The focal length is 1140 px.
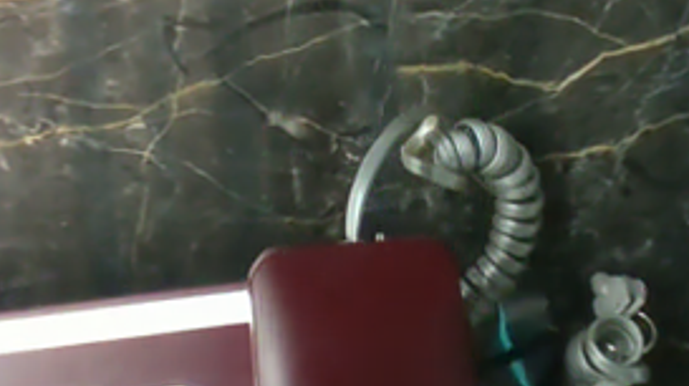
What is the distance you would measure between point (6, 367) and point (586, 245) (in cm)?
15.2

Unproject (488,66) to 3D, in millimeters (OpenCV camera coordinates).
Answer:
(38, -33, 296)

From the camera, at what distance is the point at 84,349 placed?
27.7 centimetres

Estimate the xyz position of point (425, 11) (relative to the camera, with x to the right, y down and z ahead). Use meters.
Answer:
(0.021, -0.047, 0.294)

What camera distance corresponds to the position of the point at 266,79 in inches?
11.84

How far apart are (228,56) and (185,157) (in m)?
0.03

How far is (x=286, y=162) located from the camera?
0.31 meters

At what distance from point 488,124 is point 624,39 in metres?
0.04

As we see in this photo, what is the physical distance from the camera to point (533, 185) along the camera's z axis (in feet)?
0.98

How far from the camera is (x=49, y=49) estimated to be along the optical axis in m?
0.30

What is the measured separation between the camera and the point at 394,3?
29.4 centimetres

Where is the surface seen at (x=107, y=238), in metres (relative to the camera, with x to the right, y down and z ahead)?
(-0.065, 0.012, 0.314)

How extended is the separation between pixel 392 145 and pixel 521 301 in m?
0.06

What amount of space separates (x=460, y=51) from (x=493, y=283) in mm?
62

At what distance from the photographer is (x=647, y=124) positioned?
29.7cm

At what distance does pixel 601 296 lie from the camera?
300mm

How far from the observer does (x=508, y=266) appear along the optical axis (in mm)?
300
